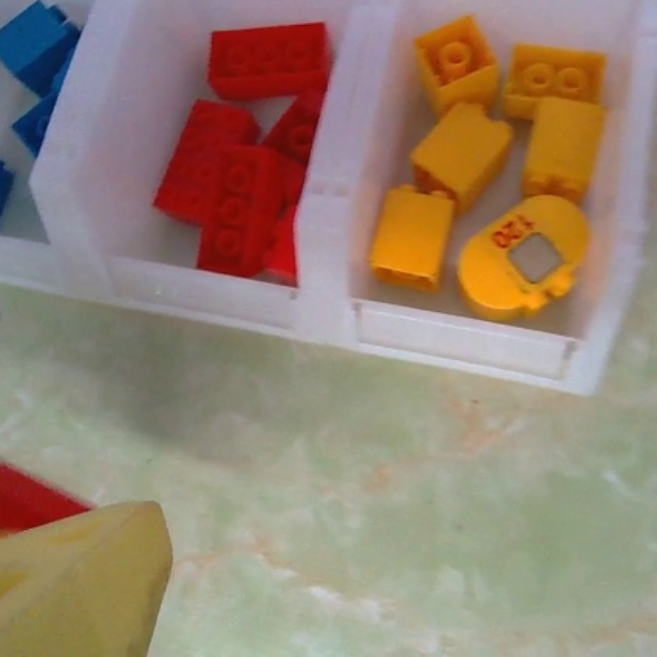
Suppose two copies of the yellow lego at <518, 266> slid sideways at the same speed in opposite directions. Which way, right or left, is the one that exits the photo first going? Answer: Right.
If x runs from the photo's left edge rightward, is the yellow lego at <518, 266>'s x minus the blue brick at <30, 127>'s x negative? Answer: No.
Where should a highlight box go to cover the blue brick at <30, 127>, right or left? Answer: Left.
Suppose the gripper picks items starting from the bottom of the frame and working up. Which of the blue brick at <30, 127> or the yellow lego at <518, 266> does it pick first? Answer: The yellow lego.
